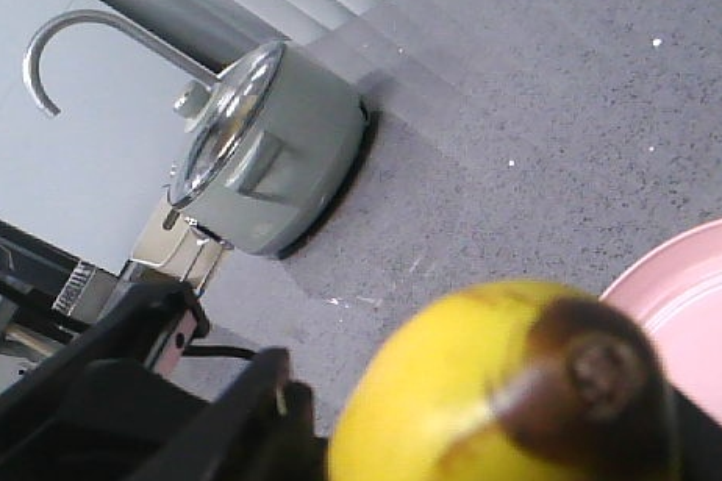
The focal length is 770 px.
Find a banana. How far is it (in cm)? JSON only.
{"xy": [502, 450], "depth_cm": 6.8}
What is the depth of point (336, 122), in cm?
90.3
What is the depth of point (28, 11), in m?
1.97
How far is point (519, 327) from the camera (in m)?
0.07
